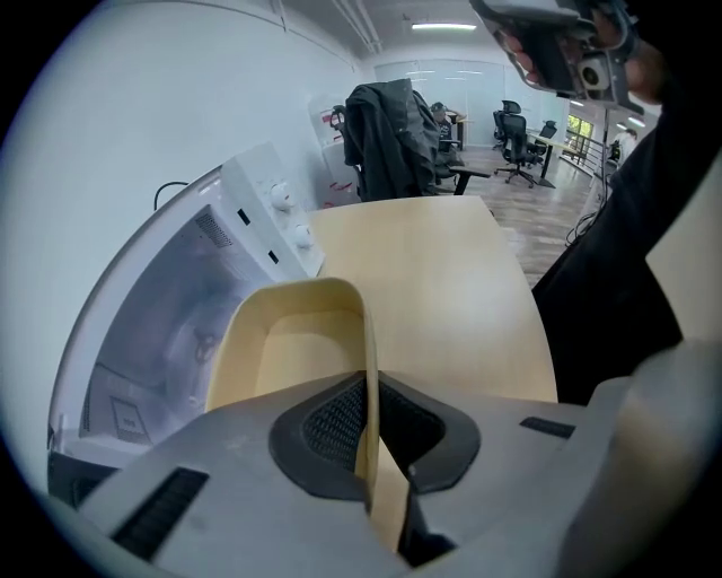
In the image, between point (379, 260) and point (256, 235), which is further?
point (379, 260)

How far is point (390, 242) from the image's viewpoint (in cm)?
35.4

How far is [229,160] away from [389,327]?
0.293 metres

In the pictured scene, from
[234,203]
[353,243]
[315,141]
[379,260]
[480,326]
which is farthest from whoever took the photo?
[315,141]

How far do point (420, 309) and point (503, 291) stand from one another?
0.137 m

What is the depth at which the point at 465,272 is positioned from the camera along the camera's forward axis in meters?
0.259

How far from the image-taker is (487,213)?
0.349m

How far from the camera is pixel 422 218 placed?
38.5 cm

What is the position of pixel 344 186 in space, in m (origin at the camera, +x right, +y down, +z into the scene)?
(-0.177, -0.986, 1.508)

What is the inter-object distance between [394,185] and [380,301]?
1.979ft

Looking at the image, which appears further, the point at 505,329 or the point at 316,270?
the point at 316,270

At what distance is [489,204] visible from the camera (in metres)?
1.653

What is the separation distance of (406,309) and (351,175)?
5.414ft

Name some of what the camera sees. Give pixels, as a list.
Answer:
- microwave (169, 316)
- container (296, 339)

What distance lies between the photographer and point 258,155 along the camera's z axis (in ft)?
0.537

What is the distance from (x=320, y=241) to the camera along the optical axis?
0.418 metres

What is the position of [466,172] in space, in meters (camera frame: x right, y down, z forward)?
(0.600, -0.674, 0.785)

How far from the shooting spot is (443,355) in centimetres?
19.2
